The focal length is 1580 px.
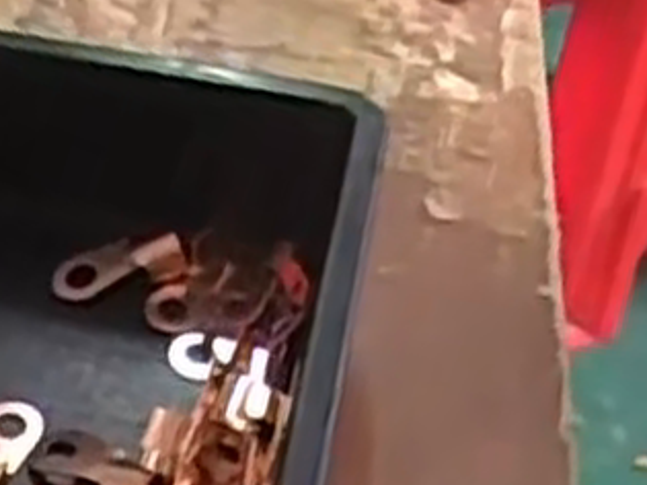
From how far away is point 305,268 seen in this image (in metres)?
0.493

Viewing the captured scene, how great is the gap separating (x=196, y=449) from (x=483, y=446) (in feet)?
0.299

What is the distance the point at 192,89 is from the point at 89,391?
9.8 cm

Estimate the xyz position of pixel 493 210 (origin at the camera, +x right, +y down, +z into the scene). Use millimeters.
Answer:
(58, -11, 550)

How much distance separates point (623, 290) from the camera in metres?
1.402

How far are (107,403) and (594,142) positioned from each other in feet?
2.865

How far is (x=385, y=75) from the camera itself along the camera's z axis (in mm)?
601

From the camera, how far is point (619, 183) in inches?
52.21

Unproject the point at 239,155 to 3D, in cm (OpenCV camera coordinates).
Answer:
(-2.7, -2.8, 51.0)

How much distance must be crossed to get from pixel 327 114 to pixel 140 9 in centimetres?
15.8

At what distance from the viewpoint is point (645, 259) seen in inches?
54.78

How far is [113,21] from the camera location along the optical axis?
0.611 meters

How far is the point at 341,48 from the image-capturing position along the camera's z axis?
24.33 inches

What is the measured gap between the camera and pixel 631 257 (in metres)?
1.384

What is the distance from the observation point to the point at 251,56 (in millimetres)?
611

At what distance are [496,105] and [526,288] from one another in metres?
0.090

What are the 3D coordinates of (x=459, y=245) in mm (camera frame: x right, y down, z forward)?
(45, 1, 539)
